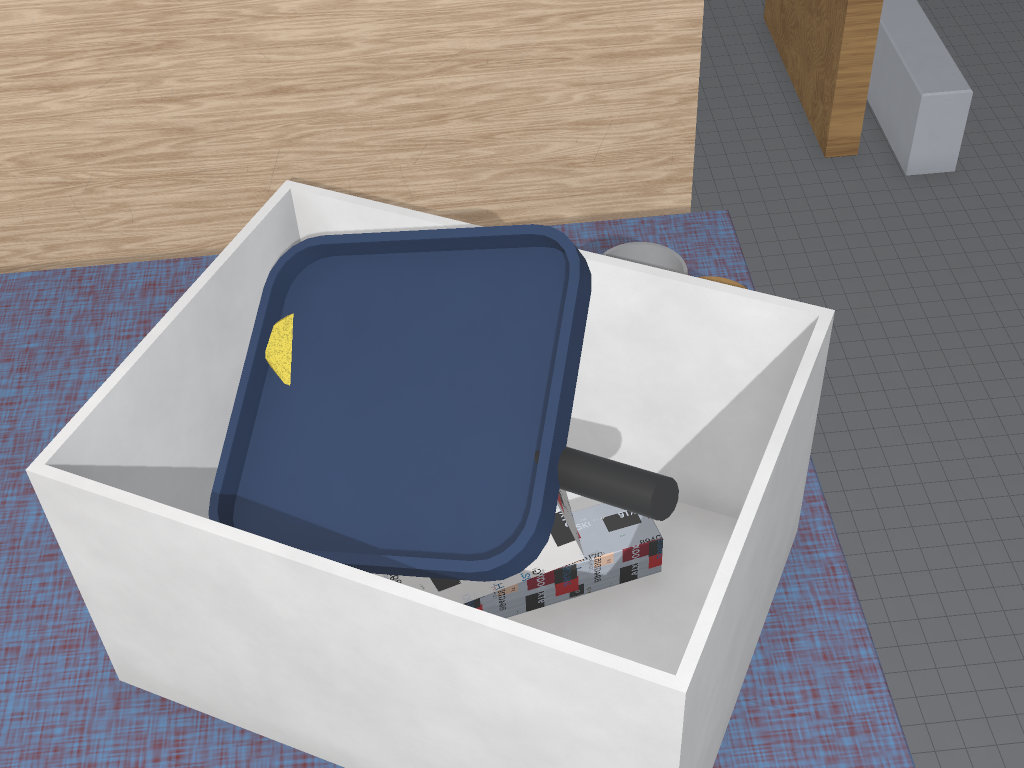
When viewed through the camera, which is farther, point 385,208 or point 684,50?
point 684,50

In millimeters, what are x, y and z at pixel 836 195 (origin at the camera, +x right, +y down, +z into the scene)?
(672, -390, 2775)

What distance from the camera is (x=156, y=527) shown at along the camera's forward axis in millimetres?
759

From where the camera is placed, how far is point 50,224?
1.475 meters

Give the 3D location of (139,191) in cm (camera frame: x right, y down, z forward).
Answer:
(-40.5, -20.9, 145.5)

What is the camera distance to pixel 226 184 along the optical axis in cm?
145.9

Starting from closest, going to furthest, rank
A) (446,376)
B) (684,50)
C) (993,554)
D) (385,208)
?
(446,376)
(385,208)
(684,50)
(993,554)

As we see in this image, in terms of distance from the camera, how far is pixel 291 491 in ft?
2.775

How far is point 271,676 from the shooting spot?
0.829m

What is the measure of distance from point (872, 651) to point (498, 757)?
0.296 meters

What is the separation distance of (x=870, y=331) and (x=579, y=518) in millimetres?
1648

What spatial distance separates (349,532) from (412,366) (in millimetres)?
112

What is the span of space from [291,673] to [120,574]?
12.1 cm

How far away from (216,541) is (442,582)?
0.179 m

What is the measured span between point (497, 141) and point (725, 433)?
0.607 m

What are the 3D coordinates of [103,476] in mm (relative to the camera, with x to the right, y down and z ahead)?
(-255, 58, 838)

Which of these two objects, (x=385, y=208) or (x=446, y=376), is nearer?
(x=446, y=376)

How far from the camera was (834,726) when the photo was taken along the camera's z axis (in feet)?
2.897

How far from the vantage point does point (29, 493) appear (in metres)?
1.059

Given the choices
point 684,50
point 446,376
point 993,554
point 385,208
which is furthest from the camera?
point 993,554

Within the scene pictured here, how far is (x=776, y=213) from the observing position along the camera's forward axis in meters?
2.741

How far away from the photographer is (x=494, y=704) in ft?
2.422

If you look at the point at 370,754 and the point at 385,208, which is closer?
the point at 370,754
